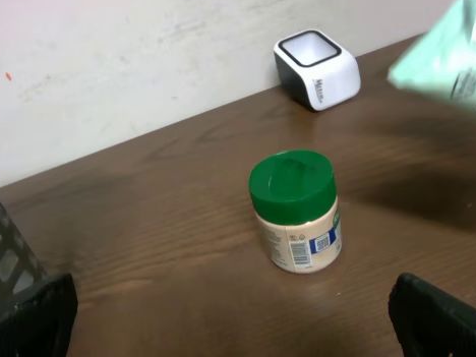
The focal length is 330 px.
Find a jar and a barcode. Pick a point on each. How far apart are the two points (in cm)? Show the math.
Jar: at (292, 185), depth ≈ 24.5 cm
Barcode: at (301, 255), depth ≈ 26.2 cm
Offset in the image plane ≈ 5.7 cm
Depth offset = 26.2 − 24.5 = 1.7 cm
Total distance = √(offset in the image plane² + depth offset²) = √(5.7² + 1.7²) = 5.9 cm
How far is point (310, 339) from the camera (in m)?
0.234
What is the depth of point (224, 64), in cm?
57.6
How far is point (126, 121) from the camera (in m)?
0.586
